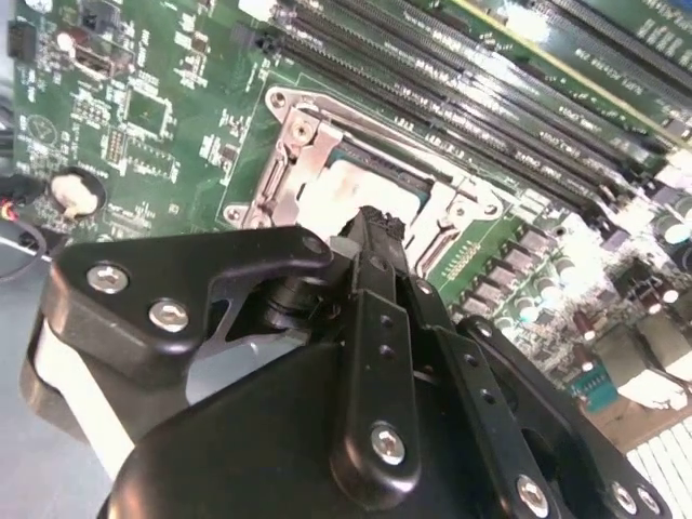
<question>In three-dimensional space, how far apart are the cpu at pixel <344, 197> and the point at <55, 386> in inches?</question>
<answer>5</answer>
<question>distance from the point at <287, 247> to the point at <399, 119> in inches?</question>
<answer>3</answer>
<question>depth from camera for the point at <296, 391>
[inches]</question>
<answer>3</answer>
<question>From the point at <296, 391>, how far is the point at <634, 224> in inches?</question>
<answer>6</answer>
<question>If I'm looking through this camera, how far away is the cpu at pixel <344, 197> in inches?</question>
<answer>7</answer>
<question>Find the distance between the point at <287, 247> and the camera. [inches]</question>
<answer>4</answer>
<question>How far is the point at <642, 141> from where the picture was taken in inches?</question>
<answer>6</answer>
